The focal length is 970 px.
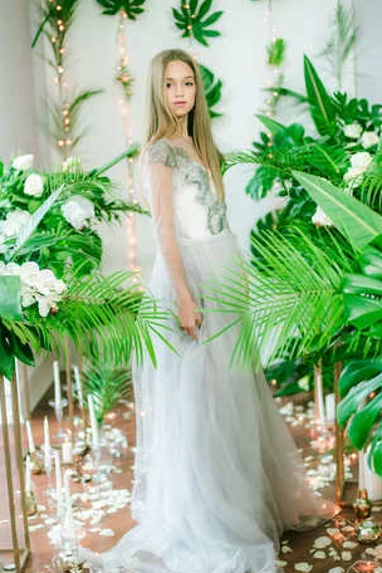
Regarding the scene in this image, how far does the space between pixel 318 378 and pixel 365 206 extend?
2042 millimetres

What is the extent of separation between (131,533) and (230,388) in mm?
617

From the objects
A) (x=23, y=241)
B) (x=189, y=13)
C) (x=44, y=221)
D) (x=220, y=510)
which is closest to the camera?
(x=23, y=241)

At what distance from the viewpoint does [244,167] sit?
5.37 metres

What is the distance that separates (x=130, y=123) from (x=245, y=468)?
2.72 m

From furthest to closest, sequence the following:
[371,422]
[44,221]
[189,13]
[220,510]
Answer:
[189,13] → [44,221] → [220,510] → [371,422]

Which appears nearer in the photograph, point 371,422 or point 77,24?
point 371,422

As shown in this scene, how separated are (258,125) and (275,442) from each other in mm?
2399

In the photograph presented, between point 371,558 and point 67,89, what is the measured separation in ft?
10.8

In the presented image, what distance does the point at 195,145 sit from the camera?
3.41 metres

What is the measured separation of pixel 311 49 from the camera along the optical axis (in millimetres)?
5219

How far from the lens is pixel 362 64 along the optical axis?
5.18 meters

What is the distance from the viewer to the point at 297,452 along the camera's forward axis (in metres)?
3.51

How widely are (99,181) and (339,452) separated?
1463 mm

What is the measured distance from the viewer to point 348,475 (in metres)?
3.94

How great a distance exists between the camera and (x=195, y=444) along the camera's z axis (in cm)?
323

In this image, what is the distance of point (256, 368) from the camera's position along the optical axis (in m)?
3.00

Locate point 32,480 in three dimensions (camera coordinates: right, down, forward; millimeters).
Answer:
(-652, 796, 3974)

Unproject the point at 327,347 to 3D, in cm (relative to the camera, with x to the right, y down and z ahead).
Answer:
(37, 17, 264)

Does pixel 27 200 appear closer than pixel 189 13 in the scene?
Yes

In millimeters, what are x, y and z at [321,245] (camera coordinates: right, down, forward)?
(390, -123, 2905)

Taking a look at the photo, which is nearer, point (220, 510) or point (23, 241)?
point (23, 241)

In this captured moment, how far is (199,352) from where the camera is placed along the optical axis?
3251 mm
